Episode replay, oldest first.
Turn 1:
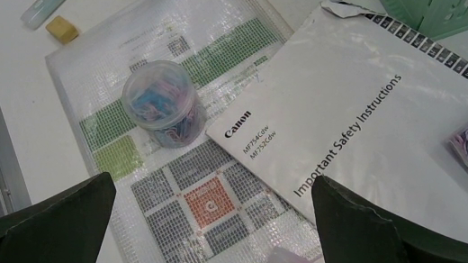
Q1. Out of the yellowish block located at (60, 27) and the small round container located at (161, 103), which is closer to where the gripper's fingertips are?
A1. small round container

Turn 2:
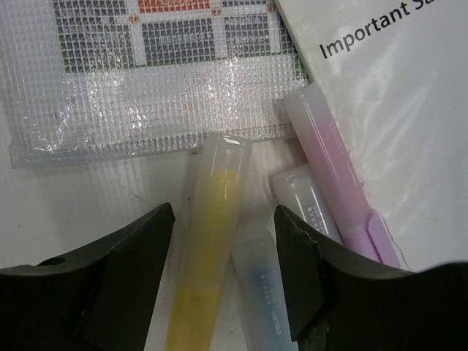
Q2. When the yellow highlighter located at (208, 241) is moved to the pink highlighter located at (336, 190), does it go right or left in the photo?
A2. right

